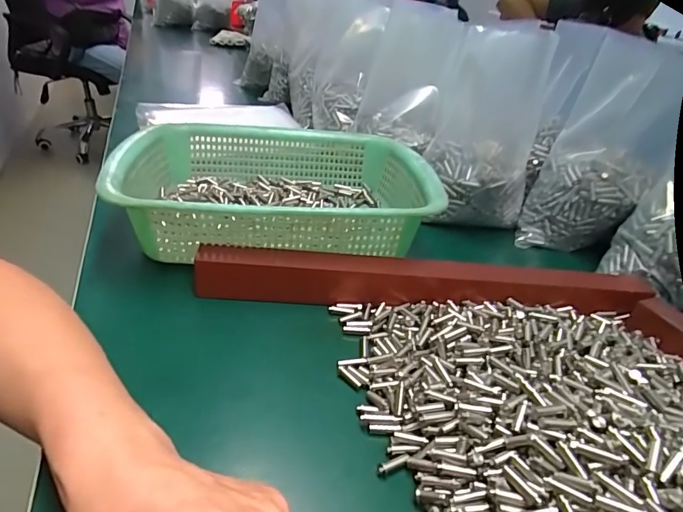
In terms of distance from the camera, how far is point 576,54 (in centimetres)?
51.4

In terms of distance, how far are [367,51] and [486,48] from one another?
246 mm

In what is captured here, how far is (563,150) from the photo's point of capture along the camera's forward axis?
0.49 meters

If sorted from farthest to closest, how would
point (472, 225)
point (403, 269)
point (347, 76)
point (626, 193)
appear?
point (347, 76), point (472, 225), point (626, 193), point (403, 269)

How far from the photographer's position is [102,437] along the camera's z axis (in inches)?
7.40

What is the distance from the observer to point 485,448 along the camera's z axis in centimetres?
23.8

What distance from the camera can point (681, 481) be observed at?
0.19 meters

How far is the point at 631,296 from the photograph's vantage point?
1.236 ft

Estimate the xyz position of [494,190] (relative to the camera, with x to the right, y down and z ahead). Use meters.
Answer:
(0.169, -0.072, 0.467)

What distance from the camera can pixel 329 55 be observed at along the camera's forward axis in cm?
70.0

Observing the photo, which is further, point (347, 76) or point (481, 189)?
point (347, 76)

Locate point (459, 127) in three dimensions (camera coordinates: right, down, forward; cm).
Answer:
(14.4, -15.8, 51.9)

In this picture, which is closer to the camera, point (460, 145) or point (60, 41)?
point (460, 145)

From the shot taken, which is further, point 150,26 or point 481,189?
point 150,26

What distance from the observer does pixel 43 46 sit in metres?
1.95

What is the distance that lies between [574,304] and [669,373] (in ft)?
0.31

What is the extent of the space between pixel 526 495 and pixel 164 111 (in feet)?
2.17

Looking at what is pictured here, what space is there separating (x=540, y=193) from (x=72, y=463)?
0.50 metres

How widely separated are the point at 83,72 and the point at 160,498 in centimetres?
240.3

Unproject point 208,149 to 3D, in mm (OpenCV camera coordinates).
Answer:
(-159, -127, 504)

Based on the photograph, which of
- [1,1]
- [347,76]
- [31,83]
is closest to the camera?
[347,76]

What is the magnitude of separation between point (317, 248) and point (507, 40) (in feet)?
0.95

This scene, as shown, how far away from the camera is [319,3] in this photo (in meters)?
0.81
